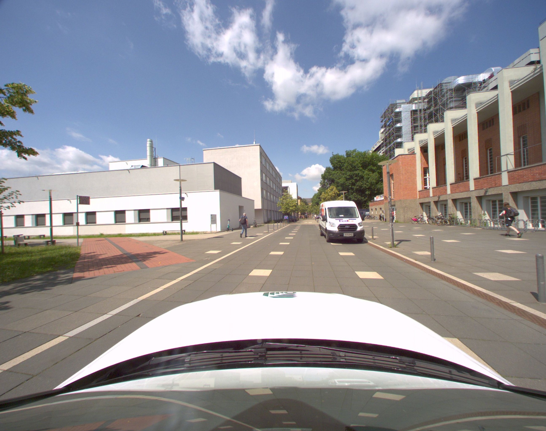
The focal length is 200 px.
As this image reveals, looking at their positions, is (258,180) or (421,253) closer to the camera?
(421,253)

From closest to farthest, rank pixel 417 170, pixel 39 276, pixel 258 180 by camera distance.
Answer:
pixel 39 276 → pixel 417 170 → pixel 258 180

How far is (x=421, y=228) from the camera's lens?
17.4 meters

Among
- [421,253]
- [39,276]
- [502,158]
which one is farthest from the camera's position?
[502,158]

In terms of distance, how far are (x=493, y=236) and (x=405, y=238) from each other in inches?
170

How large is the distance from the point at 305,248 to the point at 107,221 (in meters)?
26.0

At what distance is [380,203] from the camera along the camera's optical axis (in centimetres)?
4297

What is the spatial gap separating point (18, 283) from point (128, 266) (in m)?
2.12

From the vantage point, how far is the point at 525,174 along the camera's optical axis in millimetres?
13581

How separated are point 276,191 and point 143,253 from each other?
53.5 metres

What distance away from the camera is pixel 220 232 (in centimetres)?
1968

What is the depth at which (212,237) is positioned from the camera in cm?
1494

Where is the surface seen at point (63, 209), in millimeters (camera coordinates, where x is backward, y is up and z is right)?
(-24990, 551, -26110)

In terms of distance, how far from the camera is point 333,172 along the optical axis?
61.4 meters

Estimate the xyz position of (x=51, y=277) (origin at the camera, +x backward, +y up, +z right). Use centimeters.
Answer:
(-516, -159, -570)

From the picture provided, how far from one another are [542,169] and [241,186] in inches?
1235

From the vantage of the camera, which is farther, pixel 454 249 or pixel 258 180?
pixel 258 180

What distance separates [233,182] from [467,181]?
26.8m

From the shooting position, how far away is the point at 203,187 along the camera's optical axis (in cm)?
2461

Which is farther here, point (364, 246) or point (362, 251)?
point (364, 246)

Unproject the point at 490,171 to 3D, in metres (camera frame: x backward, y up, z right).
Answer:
(-19.22, 3.94, 20.13)

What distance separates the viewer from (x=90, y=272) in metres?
5.72

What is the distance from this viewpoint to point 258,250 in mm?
8878
